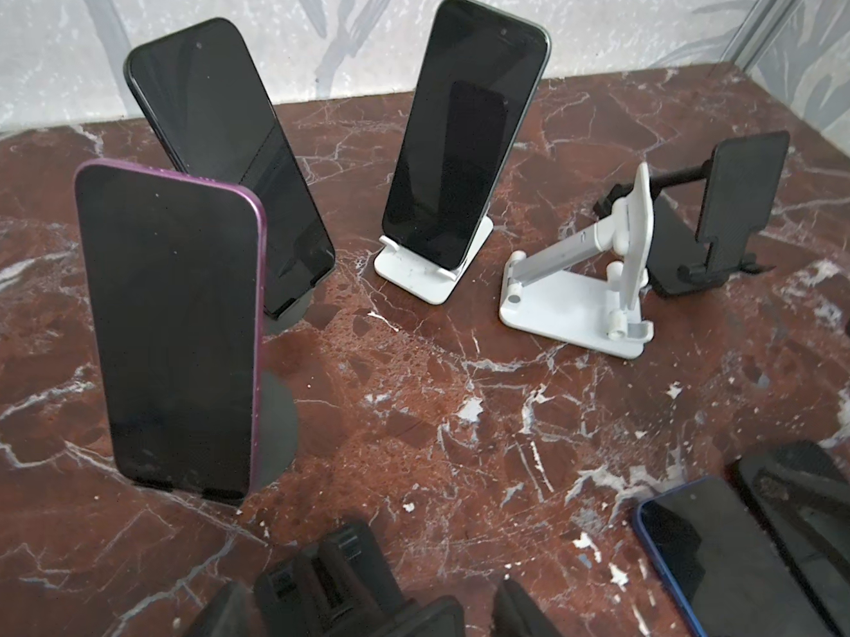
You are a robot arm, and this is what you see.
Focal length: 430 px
How wide does the purple-edged phone at column 175, row 231 measure?
A: 7.2 cm
B: 21.5 cm
C: 4.2 cm
D: 12.4 cm
A
In this picture, how far from the camera is the purple-edged phone at column 175, row 231?
A: 16.3 cm
B: 11.3 cm
C: 7.8 cm
A
